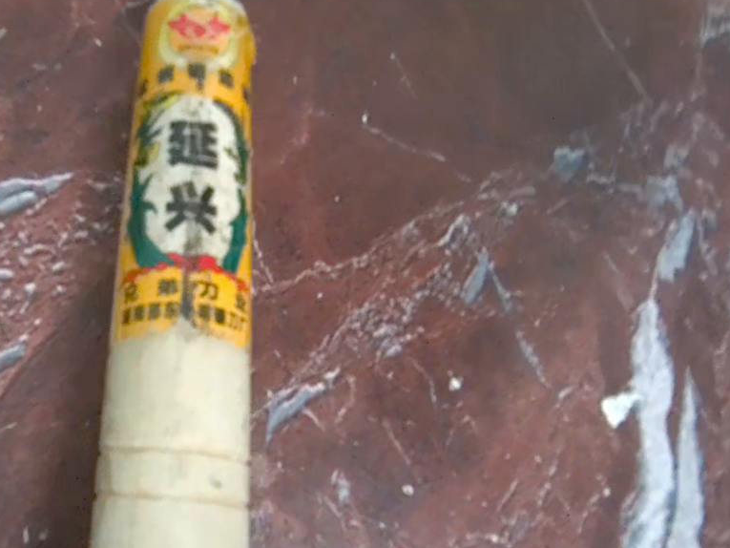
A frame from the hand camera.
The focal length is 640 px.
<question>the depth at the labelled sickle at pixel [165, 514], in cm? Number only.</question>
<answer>8.2</answer>
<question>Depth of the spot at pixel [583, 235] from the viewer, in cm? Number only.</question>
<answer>17.2</answer>
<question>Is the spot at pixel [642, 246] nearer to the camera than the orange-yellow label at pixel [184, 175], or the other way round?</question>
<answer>orange-yellow label at pixel [184, 175]</answer>
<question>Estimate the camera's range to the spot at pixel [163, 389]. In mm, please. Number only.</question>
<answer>89</answer>
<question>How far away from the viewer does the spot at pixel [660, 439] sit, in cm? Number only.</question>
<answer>16.3</answer>
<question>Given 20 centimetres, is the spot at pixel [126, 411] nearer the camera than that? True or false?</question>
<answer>True</answer>
